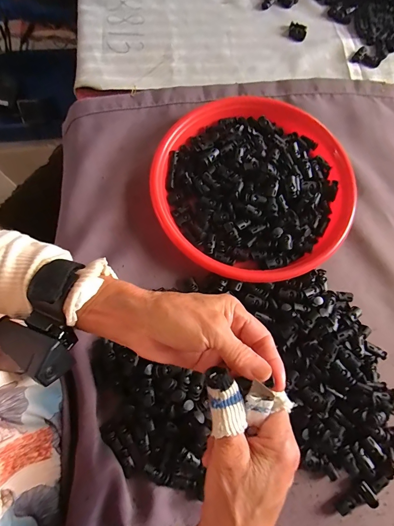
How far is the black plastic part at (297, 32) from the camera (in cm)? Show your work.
Edges: (297, 22), (297, 42)
Real size ~ 3.1 cm
Size in pixels = 42 - 22 = 20 px
Focal length ~ 300 px
Distance from the camera = focal length * real size / size in pixels = 300 * 3.1 / 20 = 46.5 cm
